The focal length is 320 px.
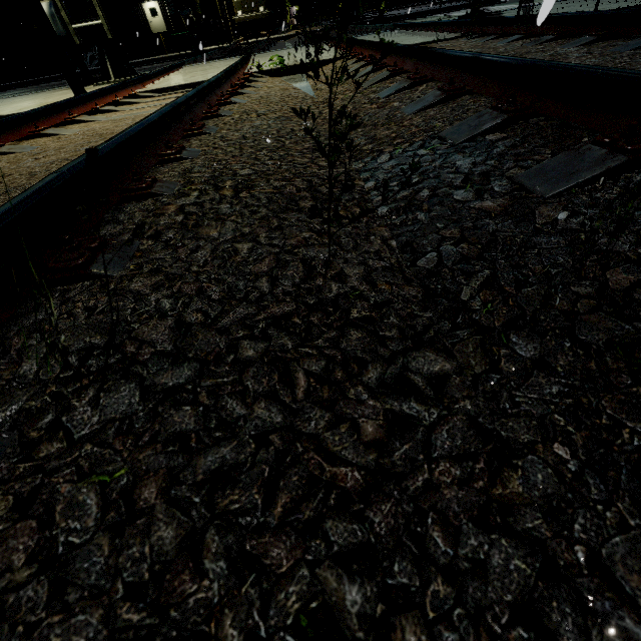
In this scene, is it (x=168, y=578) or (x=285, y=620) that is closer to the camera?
(x=285, y=620)

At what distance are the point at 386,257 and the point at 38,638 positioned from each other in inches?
43.7

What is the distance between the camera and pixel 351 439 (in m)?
0.62

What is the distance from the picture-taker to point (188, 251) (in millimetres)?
1110

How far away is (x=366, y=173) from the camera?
176 centimetres

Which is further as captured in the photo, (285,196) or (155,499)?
(285,196)

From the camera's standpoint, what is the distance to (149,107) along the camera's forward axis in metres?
4.50

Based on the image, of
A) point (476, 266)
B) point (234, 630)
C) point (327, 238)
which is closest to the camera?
point (234, 630)

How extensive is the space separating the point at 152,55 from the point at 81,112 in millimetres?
33270

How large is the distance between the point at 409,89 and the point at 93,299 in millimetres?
2974

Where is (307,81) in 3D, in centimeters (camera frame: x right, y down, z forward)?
(-19, -370, 496)

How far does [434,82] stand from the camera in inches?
105

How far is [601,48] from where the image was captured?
9.73 feet

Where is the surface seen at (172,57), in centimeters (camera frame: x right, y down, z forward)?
(-973, -1732, 2111)

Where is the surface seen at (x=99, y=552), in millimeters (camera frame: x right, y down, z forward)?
(-330, 346, 479)

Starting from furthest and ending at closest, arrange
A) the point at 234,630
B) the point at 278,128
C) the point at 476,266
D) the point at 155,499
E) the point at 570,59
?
the point at 570,59 > the point at 278,128 > the point at 476,266 > the point at 155,499 > the point at 234,630

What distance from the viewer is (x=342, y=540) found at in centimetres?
50

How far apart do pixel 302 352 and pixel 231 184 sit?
1163 mm

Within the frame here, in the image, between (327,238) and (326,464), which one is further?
(327,238)

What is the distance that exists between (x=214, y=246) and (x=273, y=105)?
2960mm

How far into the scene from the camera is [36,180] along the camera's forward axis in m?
2.10

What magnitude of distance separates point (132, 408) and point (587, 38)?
5.06 meters

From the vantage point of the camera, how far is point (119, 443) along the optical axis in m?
0.60
